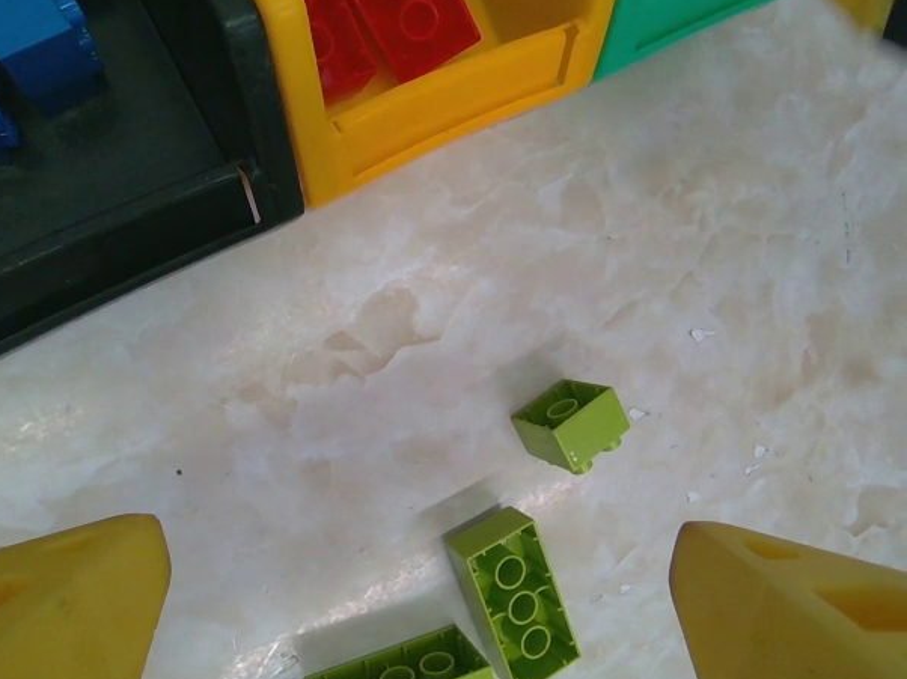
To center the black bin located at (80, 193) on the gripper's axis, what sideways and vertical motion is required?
left by 109 millimetres, then up by 29 millimetres

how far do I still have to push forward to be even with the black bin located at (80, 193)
119 millimetres

